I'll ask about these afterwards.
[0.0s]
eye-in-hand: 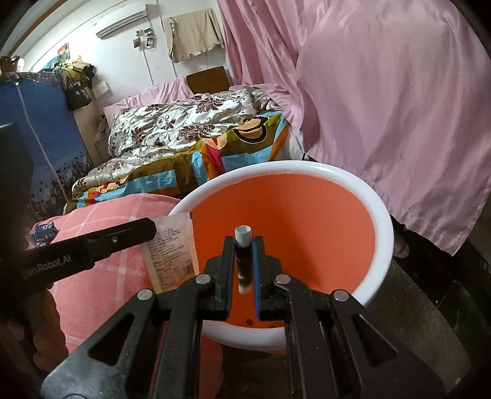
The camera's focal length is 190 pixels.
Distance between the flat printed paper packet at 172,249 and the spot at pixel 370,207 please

approximately 219 millimeters

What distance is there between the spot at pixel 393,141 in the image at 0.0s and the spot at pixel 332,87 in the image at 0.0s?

approximately 193 millimeters

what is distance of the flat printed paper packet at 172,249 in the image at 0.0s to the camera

approximately 156 millimeters

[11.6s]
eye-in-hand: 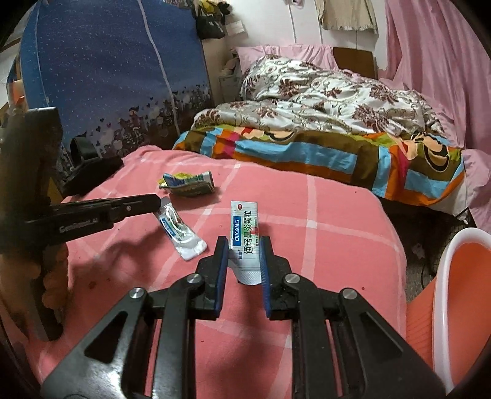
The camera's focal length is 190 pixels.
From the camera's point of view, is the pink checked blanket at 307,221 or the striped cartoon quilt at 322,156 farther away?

the striped cartoon quilt

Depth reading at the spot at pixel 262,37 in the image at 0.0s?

approximately 874 millimeters

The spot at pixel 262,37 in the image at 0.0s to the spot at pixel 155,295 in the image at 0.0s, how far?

approximately 1329 millimeters

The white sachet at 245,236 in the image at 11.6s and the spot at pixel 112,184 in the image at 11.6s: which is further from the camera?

the spot at pixel 112,184 in the image at 11.6s

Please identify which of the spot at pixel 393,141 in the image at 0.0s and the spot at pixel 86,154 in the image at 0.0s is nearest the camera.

the spot at pixel 393,141 in the image at 0.0s

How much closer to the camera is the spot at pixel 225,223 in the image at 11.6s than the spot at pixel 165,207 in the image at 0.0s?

189 millimeters

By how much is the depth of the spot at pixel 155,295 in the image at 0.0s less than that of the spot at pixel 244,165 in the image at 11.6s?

209 millimeters

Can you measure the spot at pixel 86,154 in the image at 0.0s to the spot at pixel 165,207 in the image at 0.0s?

approximately 1882 millimeters

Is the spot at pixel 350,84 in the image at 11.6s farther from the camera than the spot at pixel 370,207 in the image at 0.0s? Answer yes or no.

yes

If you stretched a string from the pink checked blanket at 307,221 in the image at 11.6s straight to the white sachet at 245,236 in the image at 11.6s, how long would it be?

approximately 68 millimeters

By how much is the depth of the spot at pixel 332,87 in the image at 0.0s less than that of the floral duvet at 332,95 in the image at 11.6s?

415 millimeters

